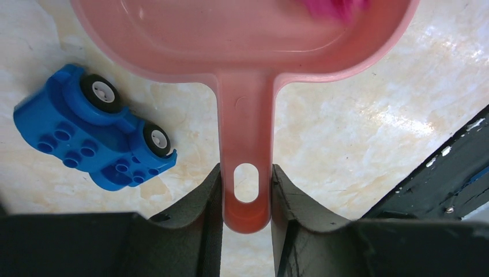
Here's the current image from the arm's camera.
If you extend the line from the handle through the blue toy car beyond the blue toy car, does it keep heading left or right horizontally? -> left
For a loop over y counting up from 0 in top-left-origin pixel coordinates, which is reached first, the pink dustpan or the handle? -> the pink dustpan
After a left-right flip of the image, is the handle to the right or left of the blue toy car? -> left
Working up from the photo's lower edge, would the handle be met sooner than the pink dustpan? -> yes
